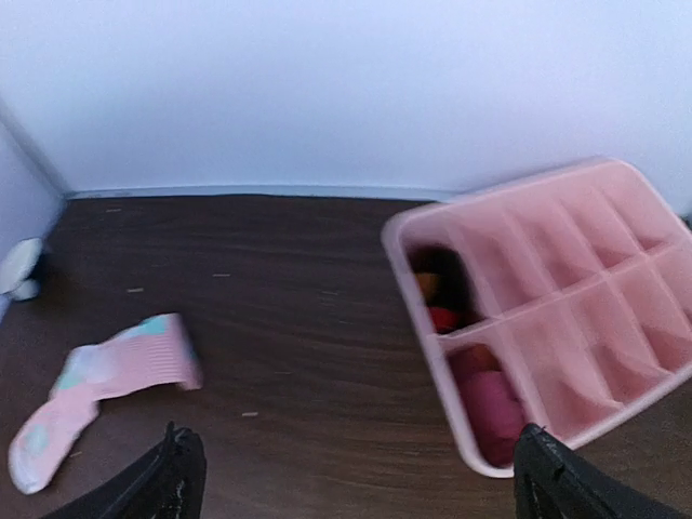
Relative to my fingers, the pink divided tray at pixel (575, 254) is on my right.
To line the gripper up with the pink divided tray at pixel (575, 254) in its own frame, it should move 0.228 m right and 0.043 m down.
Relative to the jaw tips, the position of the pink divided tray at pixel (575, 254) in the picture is higher.
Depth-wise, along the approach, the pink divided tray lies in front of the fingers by 0.241 m.
